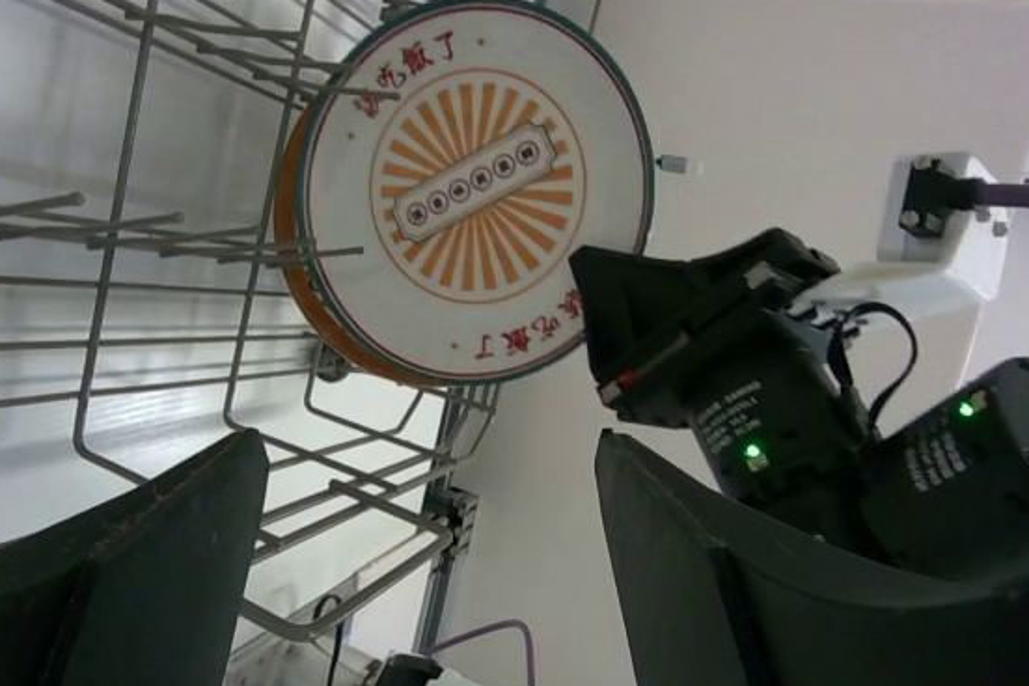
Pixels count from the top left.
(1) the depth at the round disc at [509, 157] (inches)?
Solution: Roughly 15.0 inches.
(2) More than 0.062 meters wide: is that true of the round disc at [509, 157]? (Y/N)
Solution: Y.
